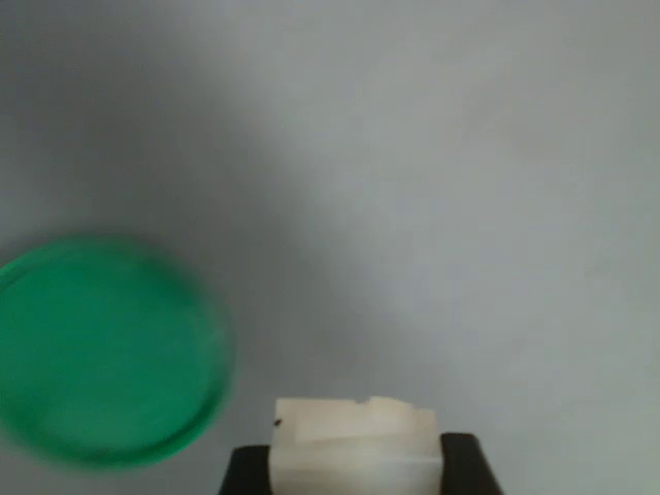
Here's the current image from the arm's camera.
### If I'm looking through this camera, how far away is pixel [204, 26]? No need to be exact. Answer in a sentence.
Along the camera's viewing axis, pixel [204, 26] is 7 inches out.

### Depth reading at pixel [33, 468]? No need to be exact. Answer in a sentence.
Looking through the camera, pixel [33, 468] is about 9 inches away.

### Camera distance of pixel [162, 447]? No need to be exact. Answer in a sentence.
Relative to the camera, pixel [162, 447] sits at a depth of 9 inches.

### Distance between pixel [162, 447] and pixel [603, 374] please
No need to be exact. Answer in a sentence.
As the crow flies, pixel [162, 447] to pixel [603, 374] is 7 inches.

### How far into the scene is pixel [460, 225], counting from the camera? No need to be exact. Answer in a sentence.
Pixel [460, 225] appears at a camera distance of 8 inches.

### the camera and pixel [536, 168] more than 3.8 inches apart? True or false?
true

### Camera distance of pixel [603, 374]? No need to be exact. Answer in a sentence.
Pixel [603, 374] is at a depth of 9 inches.

